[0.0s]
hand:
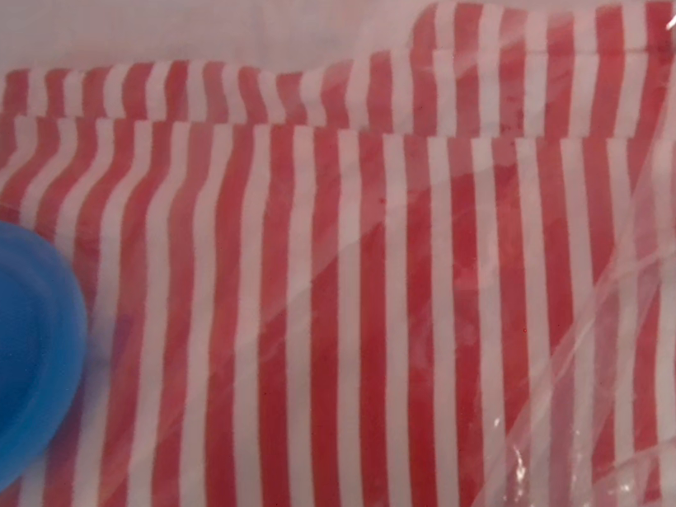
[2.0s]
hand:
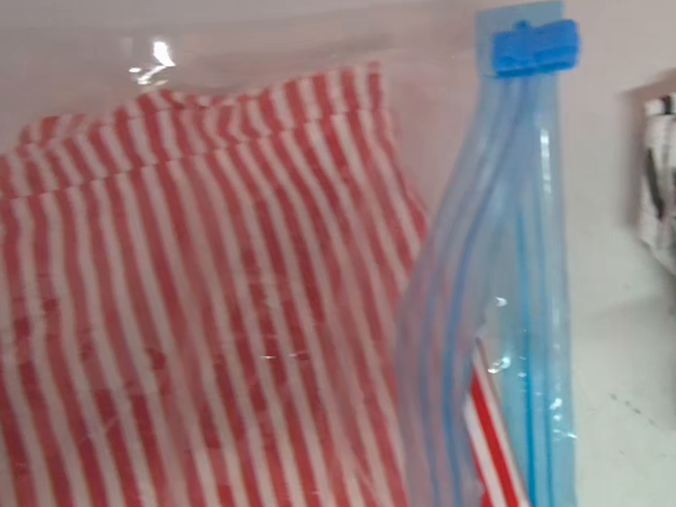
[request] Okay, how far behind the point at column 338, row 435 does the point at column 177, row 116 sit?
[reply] 53 mm
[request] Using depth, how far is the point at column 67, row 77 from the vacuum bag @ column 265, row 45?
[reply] 79 mm
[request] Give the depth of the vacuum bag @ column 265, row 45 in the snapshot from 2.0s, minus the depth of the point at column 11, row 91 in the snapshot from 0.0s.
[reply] 101 mm
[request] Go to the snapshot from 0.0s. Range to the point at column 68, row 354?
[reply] 132 mm
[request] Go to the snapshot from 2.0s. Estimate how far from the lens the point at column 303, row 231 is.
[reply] 224 mm
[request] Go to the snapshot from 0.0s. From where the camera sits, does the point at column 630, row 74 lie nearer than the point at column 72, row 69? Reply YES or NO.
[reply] YES
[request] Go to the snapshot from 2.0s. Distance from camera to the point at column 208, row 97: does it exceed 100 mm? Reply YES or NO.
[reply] YES
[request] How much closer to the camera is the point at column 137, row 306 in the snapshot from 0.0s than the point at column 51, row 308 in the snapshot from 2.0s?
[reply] 87 mm
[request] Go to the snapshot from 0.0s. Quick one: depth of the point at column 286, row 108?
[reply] 143 mm
